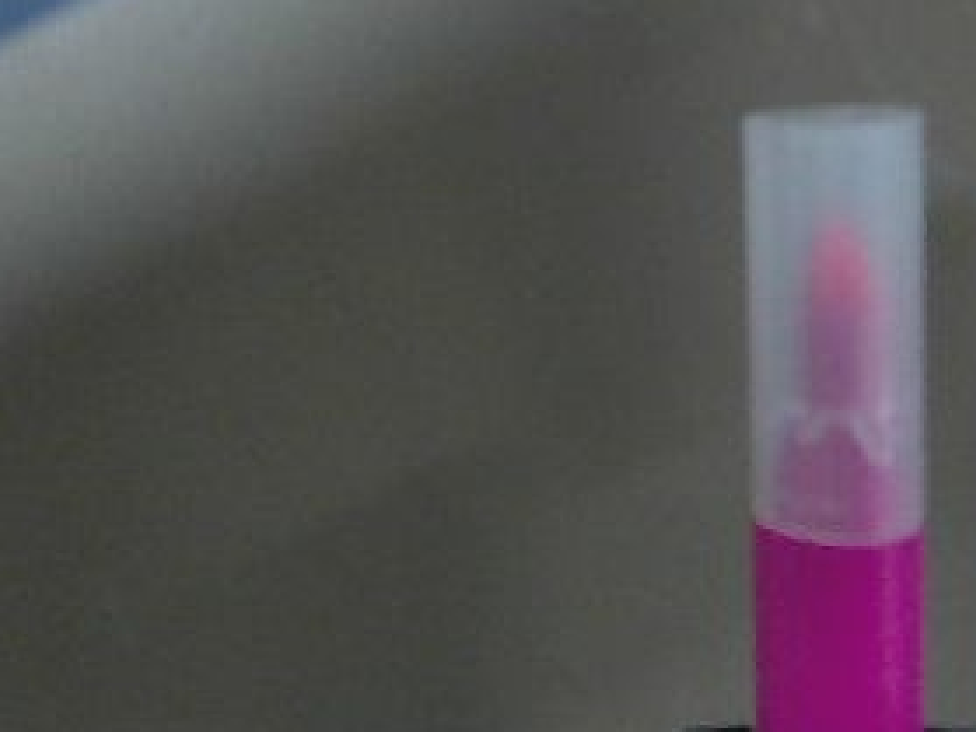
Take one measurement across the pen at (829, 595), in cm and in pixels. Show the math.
Actual span ≈ 1.5 cm
Opposite edges: (757, 595), (921, 595)
Apparent span = 921 − 757 = 164 px
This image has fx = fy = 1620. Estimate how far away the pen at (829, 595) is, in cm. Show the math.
Depth = focal length × actual span ÷ apparent span = 1620 × 1.5 ÷ 164 = 14.8 cm
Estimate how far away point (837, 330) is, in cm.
14.1
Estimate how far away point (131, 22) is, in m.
0.22
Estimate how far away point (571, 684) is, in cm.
23.0
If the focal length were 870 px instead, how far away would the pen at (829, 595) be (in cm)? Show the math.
Depth = focal length × actual span ÷ apparent span = 870 × 1.5 ÷ 164 = 8.0 cm
